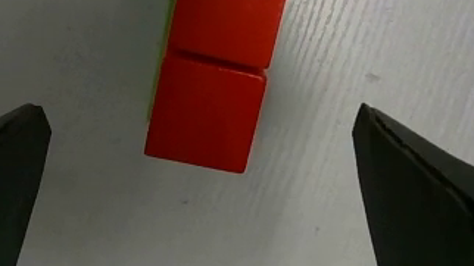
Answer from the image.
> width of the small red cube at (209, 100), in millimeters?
24 millimeters
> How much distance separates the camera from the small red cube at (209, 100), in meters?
0.134 meters
